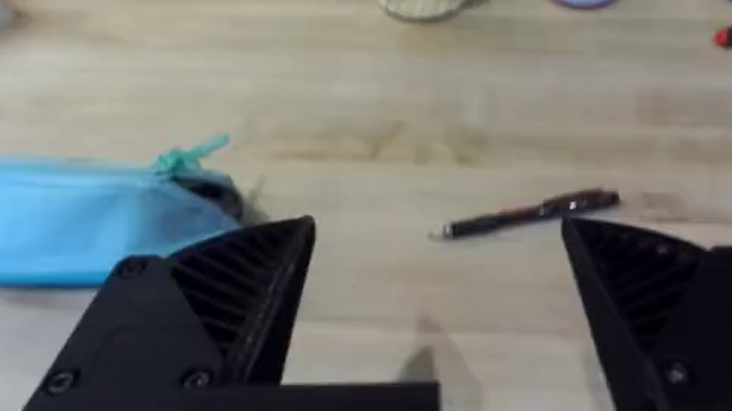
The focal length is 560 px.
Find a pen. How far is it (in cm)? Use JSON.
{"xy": [587, 200], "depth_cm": 41.1}
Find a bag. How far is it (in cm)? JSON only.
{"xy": [46, 217], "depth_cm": 35.0}
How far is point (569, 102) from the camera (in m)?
0.475
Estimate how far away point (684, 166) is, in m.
0.432
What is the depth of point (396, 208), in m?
0.424
